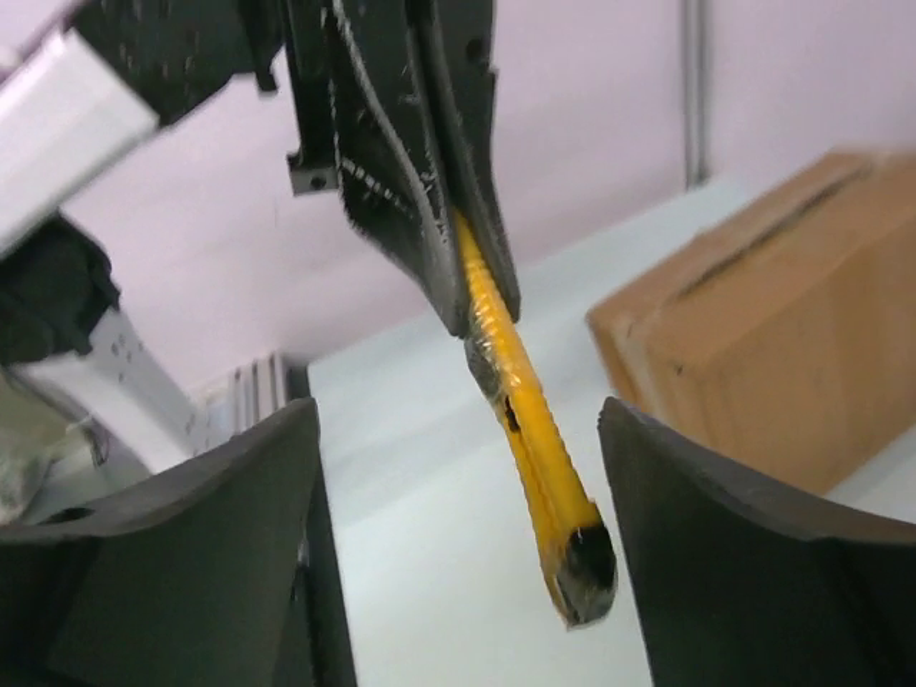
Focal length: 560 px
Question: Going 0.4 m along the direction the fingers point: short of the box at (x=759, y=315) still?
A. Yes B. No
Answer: B

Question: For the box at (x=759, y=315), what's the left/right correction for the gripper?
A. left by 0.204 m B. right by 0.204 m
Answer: B

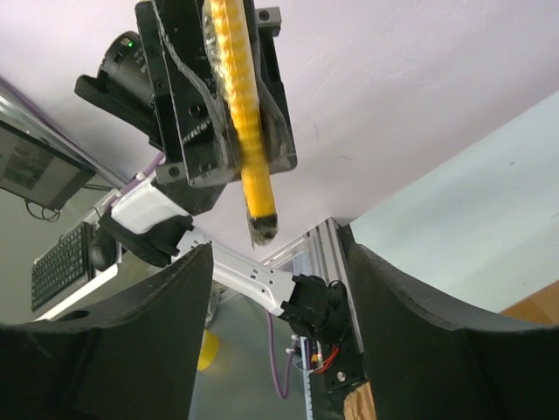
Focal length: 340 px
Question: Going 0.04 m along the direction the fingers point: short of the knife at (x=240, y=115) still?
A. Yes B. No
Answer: B

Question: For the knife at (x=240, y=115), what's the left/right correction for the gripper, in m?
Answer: left by 0.013 m

